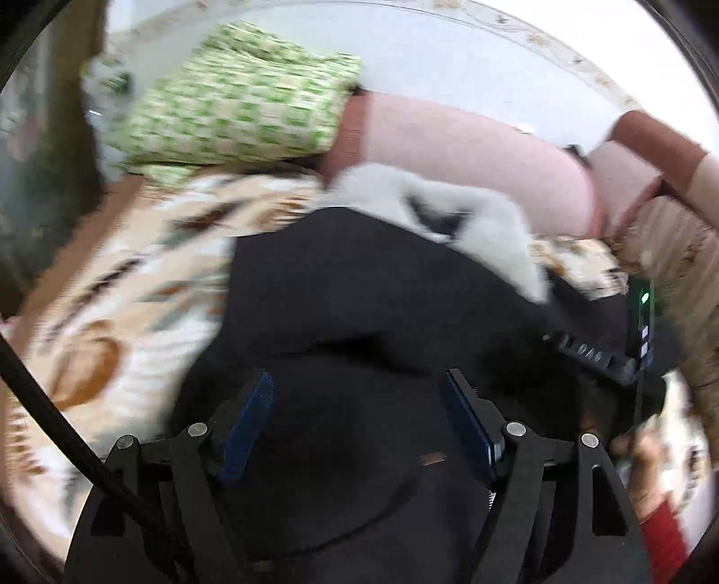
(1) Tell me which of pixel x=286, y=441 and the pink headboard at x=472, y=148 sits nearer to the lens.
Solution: pixel x=286, y=441
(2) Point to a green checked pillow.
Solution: x=233, y=98
